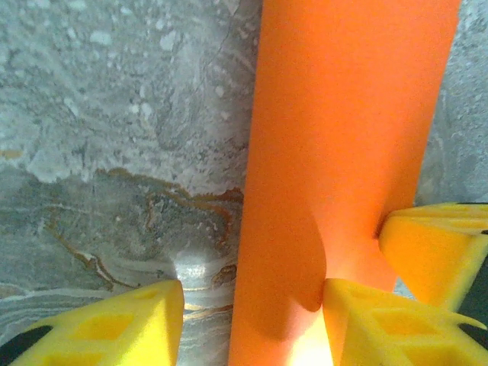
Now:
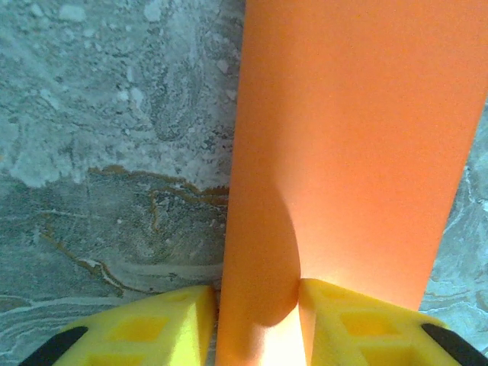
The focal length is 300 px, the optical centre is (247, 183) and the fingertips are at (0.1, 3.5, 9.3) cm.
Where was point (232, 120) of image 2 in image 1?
[224, 137]
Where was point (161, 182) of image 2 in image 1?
[158, 186]
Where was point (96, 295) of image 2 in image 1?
[88, 288]
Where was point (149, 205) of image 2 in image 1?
[146, 206]
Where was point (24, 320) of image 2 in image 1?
[15, 309]
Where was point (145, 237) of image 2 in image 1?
[139, 235]
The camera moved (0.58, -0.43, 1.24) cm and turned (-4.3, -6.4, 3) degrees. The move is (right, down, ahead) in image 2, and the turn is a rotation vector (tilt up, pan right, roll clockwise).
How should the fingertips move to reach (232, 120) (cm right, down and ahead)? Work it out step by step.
Same point in image 1: (224, 137)
Lens distortion: small
With the camera's turn undone = (224, 137) rotated by (4.3, 6.4, -3) degrees = (254, 114)
Shift in x = 254 - 232 = 22 px
Pixels from centre = 254 - 247 = 7 px
Depth = (focal length * move right - pixels from centre * move ahead) / shift = (300 * 0.58 - 7 * 1.24) / 22 = (174 - 8.68) / 22 = 165.32 / 22 = 7.5 cm
Right of the camera = (x - centre x) * depth / focal length = (232 - 247) * 7.5 / 300 = -0.4 cm
Down from the camera = (y - centre y) * depth / focal length = (120 - 183) * 7.5 / 300 = -1.6 cm
Offset = (right, down, depth) - fingertips = (-0.4, -1.6, 7.5) - (0.1, 3.5, 9.3) = (-0.5, -5.1, -1.8) cm
Between the fingers? no
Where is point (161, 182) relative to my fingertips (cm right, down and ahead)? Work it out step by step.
Same point in image 1: (158, 186)
Lens distortion: small
With the camera's turn undone = (158, 186) rotated by (4.3, 6.4, -3) degrees = (193, 167)
Shift in x = 193 - 161 = 32 px
Pixels from centre = 193 - 247 = -54 px
Depth = (focal length * move right - pixels from centre * move ahead) / shift = (300 * 0.58 - (-54) * 1.24) / 32 = (174 - (-66.96)) / 32 = 240.96 / 32 = 7.5 cm
Right of the camera = (x - centre x) * depth / focal length = (161 - 247) * 7.5 / 300 = -2.1 cm
Down from the camera = (y - centre y) * depth / focal length = (182 - 183) * 7.5 / 300 = 0.0 cm
Offset = (right, down, depth) - fingertips = (-2.1, 0.0, 7.5) - (0.1, 3.5, 9.3) = (-2.2, -3.5, -1.8) cm
Between the fingers? no
